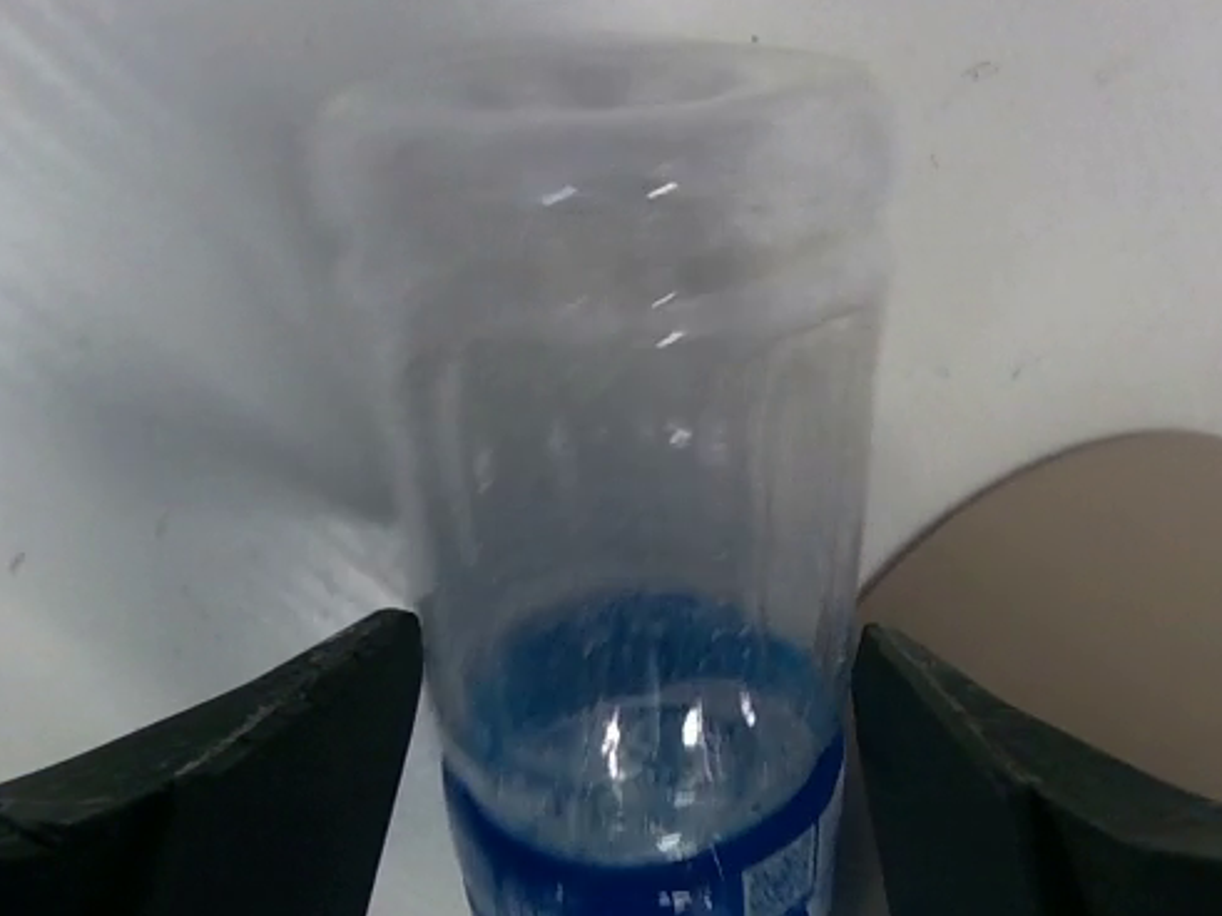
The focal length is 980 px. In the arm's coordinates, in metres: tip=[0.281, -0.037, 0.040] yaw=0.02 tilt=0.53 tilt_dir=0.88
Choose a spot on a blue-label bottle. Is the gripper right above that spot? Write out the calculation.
Blue-label bottle: at (625, 424)
Spot straight below the gripper: (577, 546)
Offset right in the picture: about 0.010 m
Offset up in the picture: about 0.022 m
Picture right, in the arm's axes = (cos(yaw), sin(yaw)) = (cos(0.02), sin(0.02)) = (1.000, 0.020)
Picture up, in the arm's axes = (-sin(yaw), cos(yaw)) = (-0.020, 1.000)
Move = offset right * picture right + offset up * picture up = 0.010 * (1.000, 0.020) + 0.022 * (-0.020, 1.000) = (0.010, 0.022) m
New position = tip + move = (0.281, -0.037) + (0.010, 0.022) = (0.291, -0.015) m
Distance to move = sqrt(0.010^2 + 0.022^2) = 0.024 m
Lined up (within 0.02 m)? 0.024 >= 0.02, so no
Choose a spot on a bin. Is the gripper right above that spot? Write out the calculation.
Bin: at (1170, 648)
Spot straight below the gripper: (577, 546)
Offset right in the picture: about 0.082 m
Offset up in the picture: about -0.005 m
Picture right, in the arm's axes = (cos(yaw), sin(yaw)) = (cos(0.02), sin(0.02)) = (1.000, 0.020)
Picture up, in the arm's axes = (-sin(yaw), cos(yaw)) = (-0.020, 1.000)
Move = offset right * picture right + offset up * picture up = 0.082 * (1.000, 0.020) + (-0.005) * (-0.020, 1.000) = (0.082, -0.003) m
New position = tip + move = (0.281, -0.037) + (0.082, -0.003) = (0.363, -0.040) m
Distance to move = sqrt(0.082^2 + (-0.003)^2) = 0.082 m
Lined up (within 0.02 m)? 0.082 >= 0.02, so no
